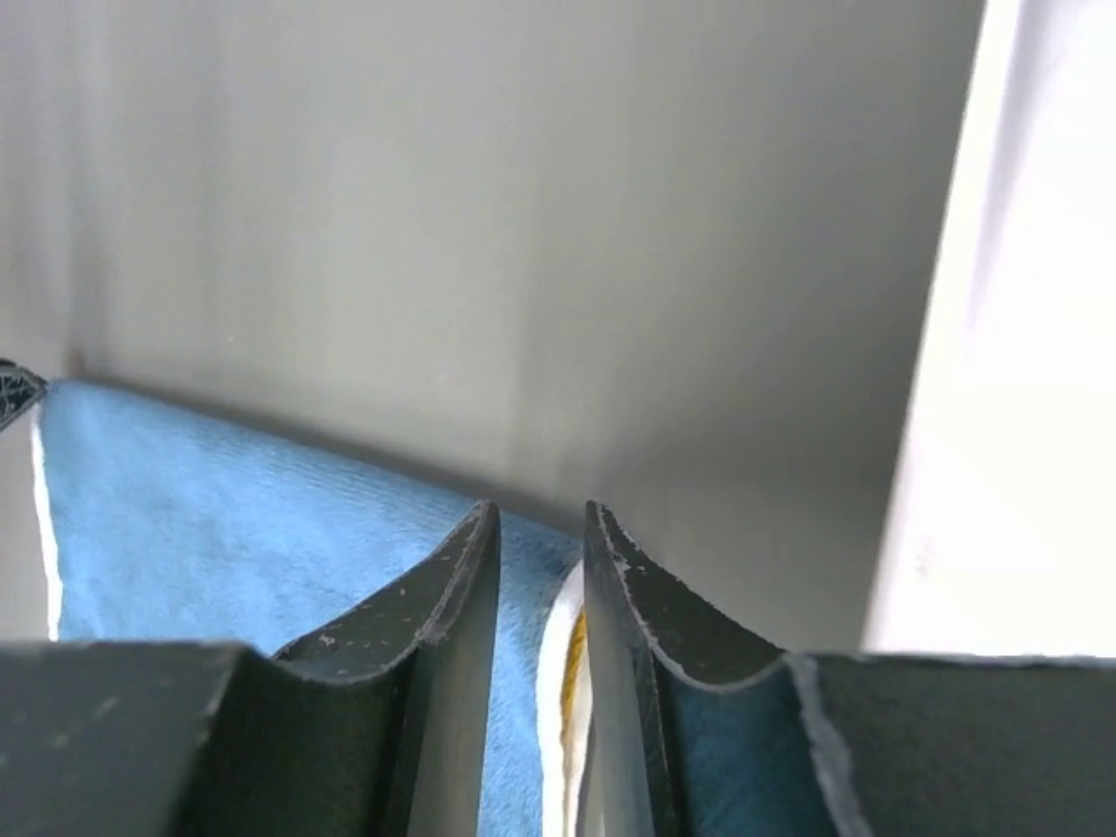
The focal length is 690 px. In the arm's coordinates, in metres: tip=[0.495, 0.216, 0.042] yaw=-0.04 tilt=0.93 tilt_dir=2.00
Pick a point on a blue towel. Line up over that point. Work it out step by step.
Blue towel: pixel (203, 527)
Going straight down, the gripper lands at: (580, 503)
Error right in the image ≈ -0.149 m
Error up in the image ≈ -0.024 m
Image right, in the arm's axes = (cos(yaw), sin(yaw)) = (cos(-0.04), sin(-0.04)) = (0.999, -0.040)
Image up, in the arm's axes = (-sin(yaw), cos(yaw)) = (0.040, 0.999)
Move = error right · image right + error up · image up = -0.149 · (0.999, -0.040) + (-0.024) · (0.040, 0.999) = (-0.150, -0.018) m
New position = tip + move = (0.495, 0.216) + (-0.150, -0.018) = (0.345, 0.198) m
Distance to move = √((-0.150)² + (-0.018)²) = 0.151 m
Lined up to begin with (within 0.02 m)? 0.151 ≥ 0.02, so no
